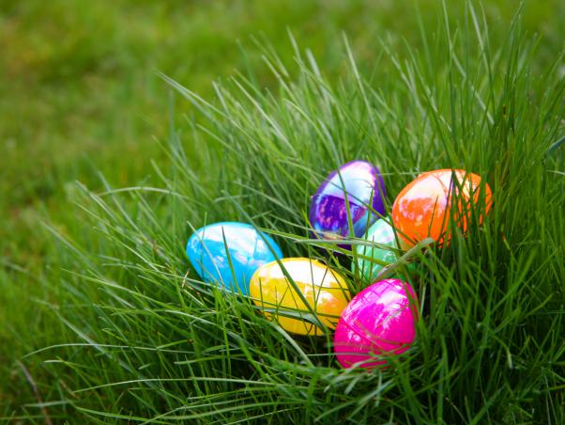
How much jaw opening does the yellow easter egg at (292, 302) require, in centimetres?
4.3
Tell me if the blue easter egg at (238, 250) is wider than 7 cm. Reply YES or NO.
NO
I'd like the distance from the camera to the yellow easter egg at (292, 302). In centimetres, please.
57.3
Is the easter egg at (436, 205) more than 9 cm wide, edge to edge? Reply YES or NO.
NO
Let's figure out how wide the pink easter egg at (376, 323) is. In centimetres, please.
4.0
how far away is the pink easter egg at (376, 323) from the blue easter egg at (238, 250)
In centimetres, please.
10.7
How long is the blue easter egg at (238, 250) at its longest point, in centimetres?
5.7
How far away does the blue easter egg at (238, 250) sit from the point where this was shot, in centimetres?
60.7
